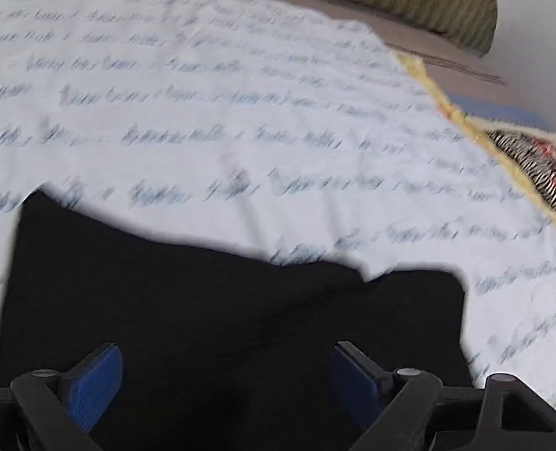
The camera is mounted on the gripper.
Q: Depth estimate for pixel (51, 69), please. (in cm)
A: 35.9 centimeters
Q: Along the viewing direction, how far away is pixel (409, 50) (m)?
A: 1.066 meters
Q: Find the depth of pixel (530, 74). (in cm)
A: 155.5 centimeters
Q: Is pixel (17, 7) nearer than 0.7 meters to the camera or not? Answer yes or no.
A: Yes
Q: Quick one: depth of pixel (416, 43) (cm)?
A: 118.7 centimeters
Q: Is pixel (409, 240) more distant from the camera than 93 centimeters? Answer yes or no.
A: No
